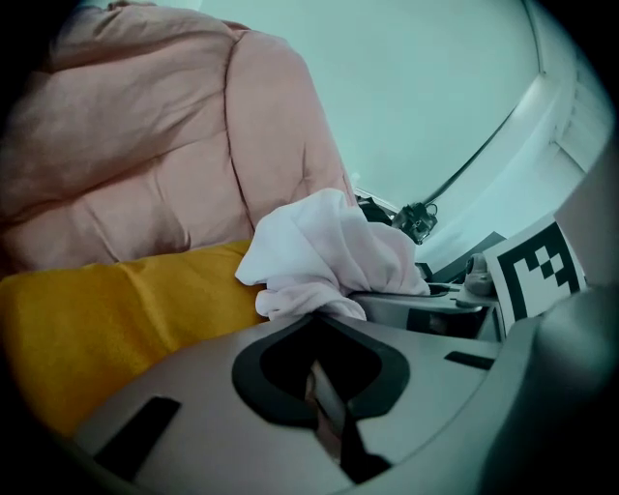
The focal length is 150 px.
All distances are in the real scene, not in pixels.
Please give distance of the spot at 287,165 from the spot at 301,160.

1.0 inches

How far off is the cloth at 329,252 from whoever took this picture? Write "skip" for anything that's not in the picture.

4.8 inches

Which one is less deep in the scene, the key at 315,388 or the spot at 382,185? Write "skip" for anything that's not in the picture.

skip

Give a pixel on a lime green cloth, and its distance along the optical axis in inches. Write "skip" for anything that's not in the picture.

skip

